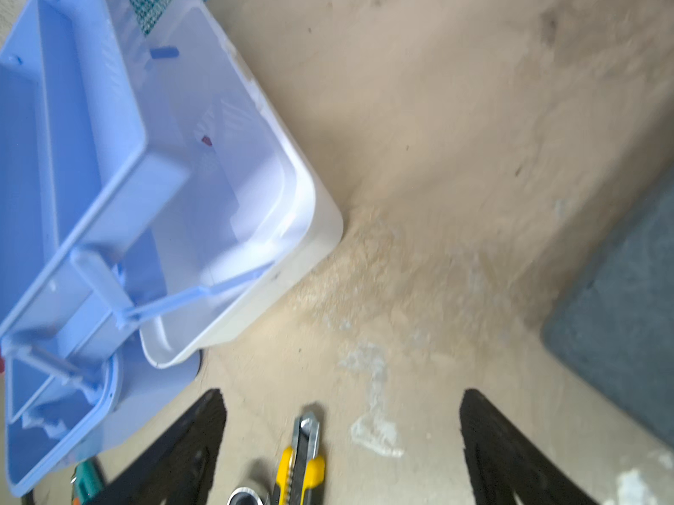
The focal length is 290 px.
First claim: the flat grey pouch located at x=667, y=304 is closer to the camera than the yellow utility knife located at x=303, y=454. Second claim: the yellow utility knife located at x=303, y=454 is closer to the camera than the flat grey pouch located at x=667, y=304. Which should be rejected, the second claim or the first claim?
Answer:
the second claim
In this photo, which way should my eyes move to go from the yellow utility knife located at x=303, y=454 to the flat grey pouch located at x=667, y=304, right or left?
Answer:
right
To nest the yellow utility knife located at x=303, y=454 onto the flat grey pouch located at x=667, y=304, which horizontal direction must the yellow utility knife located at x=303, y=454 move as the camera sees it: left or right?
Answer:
right
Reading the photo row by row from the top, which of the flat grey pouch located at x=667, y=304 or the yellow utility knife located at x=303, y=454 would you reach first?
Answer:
the flat grey pouch
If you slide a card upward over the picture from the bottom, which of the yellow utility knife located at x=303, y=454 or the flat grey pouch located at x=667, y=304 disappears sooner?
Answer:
the yellow utility knife
